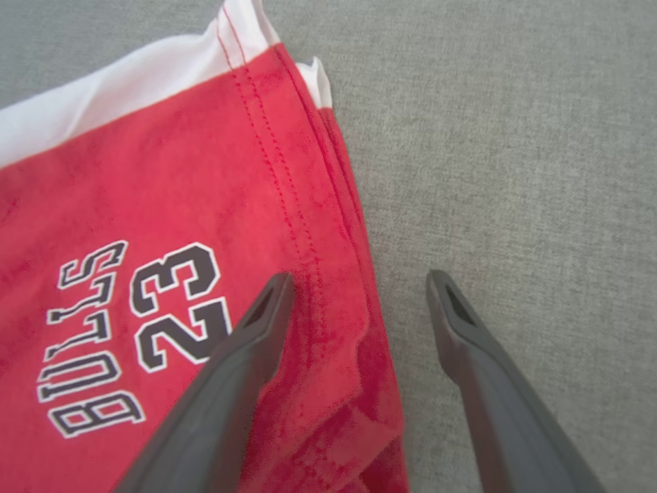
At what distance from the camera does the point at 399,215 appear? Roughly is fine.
0.11 meters
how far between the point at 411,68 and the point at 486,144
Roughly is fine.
0.04 meters
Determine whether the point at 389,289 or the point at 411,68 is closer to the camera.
the point at 389,289
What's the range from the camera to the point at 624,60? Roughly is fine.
0.10 meters
